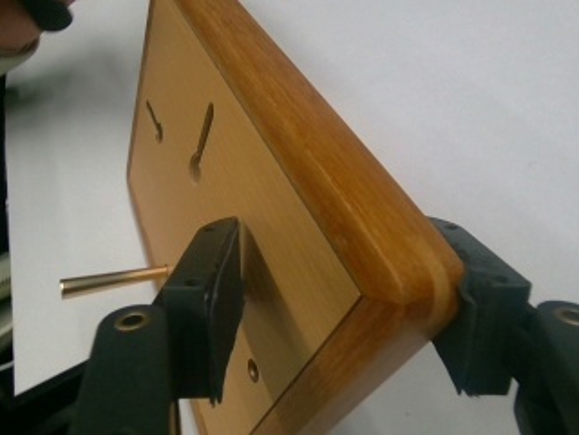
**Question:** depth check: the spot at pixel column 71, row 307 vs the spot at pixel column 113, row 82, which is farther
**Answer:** the spot at pixel column 113, row 82

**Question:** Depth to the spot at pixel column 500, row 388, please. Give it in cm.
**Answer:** roughly 7.1 cm

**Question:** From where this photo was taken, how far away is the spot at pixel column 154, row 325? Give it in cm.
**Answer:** roughly 6.2 cm

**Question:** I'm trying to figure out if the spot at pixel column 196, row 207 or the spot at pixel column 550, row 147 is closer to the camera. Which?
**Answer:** the spot at pixel column 196, row 207

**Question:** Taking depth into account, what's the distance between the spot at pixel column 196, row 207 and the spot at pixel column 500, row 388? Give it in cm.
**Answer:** roughly 10.2 cm

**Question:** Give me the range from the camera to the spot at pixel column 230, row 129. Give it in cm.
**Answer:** roughly 9.5 cm

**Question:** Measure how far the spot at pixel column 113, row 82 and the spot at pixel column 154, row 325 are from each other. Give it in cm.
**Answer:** roughly 29.0 cm

